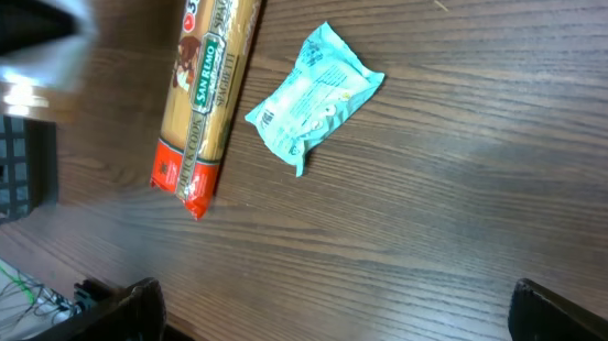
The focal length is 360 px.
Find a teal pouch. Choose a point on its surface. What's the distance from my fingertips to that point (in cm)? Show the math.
Where the fingertips would meet: pixel (334, 298), depth: about 9.5 cm
Teal pouch: pixel (329, 85), depth: about 30.4 cm
Ahead = object depth - fingertip depth = 30.4 - 9.5 = 20.9 cm
Right of the fingertips: about -0.4 cm
Down from the fingertips: about -10.5 cm
Straight-line distance = sqrt(ahead^2 + right^2 + down^2) = sqrt(20.9^2 + (-0.4)^2 + (-10.5)^2) = 23.4 cm
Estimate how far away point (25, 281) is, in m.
2.378
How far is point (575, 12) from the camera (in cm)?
24.3
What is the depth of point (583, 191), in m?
0.253
